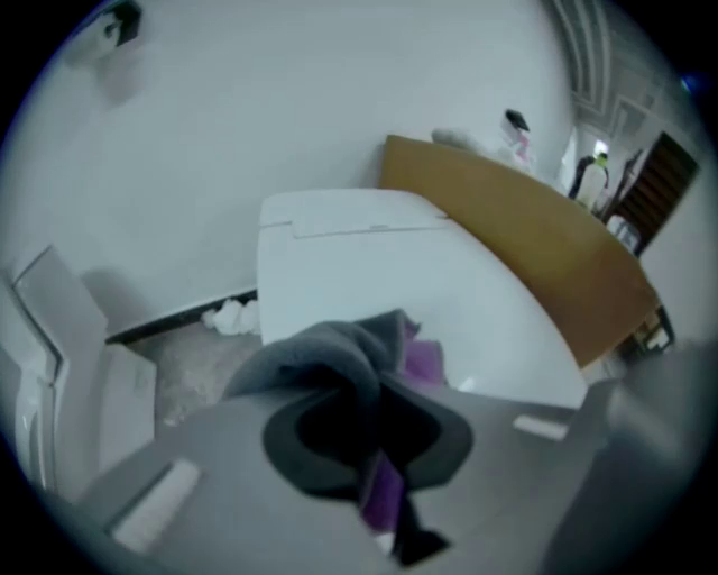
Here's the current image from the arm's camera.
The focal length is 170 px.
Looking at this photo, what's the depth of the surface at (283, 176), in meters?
0.416

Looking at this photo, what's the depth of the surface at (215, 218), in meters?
0.389

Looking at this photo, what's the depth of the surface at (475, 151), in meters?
0.329

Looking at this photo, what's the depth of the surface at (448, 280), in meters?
0.203

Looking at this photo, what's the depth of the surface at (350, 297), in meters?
0.161

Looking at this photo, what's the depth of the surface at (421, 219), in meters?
0.311

